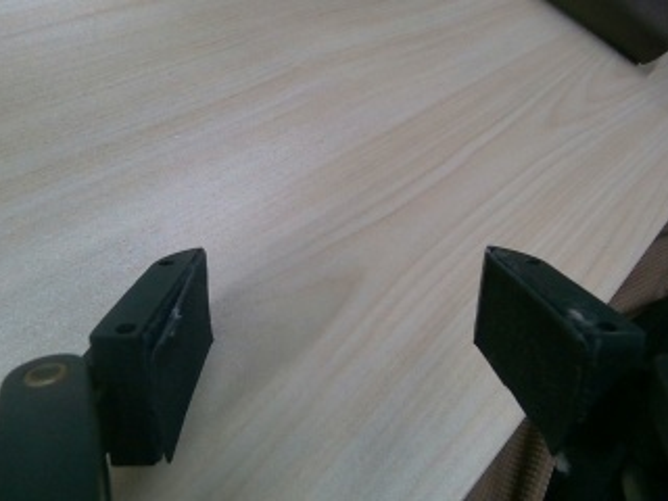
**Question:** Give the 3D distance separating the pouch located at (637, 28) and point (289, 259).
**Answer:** 243 millimetres

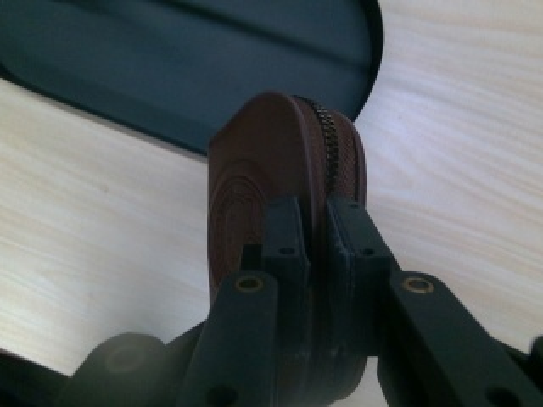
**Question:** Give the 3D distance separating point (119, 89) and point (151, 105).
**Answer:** 26 millimetres

